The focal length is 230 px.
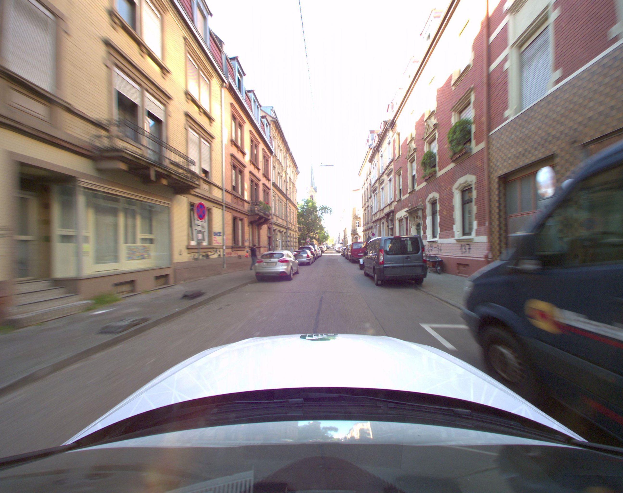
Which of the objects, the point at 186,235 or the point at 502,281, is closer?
the point at 502,281

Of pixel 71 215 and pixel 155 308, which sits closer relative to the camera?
pixel 155 308

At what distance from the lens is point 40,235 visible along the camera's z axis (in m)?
5.76

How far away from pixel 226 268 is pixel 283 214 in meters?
24.2

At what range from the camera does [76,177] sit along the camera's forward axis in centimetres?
580

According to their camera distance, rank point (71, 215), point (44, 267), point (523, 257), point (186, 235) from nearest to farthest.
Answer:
point (523, 257)
point (44, 267)
point (71, 215)
point (186, 235)

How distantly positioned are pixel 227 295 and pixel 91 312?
347 centimetres

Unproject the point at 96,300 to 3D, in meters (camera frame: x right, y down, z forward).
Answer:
(-5.86, 1.45, 6.24)

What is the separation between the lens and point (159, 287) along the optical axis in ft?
28.1

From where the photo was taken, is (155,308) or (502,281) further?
(155,308)

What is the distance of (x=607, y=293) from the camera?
4.80 feet

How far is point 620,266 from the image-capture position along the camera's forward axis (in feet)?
4.60

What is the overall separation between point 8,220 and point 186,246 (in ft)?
18.3

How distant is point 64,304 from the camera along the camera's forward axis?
545 centimetres

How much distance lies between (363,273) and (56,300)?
1181 centimetres

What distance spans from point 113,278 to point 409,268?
9.25 meters

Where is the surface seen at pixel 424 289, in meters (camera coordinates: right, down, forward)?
(3.82, 1.54, 8.21)

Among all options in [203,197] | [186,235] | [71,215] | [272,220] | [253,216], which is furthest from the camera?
[272,220]

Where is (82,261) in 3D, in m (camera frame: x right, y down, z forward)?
(-6.08, 0.42, 6.06)

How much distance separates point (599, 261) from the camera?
5.23 feet

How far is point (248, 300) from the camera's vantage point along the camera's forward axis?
711 centimetres

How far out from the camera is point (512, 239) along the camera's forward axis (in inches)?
80.3

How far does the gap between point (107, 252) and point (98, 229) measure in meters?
0.76
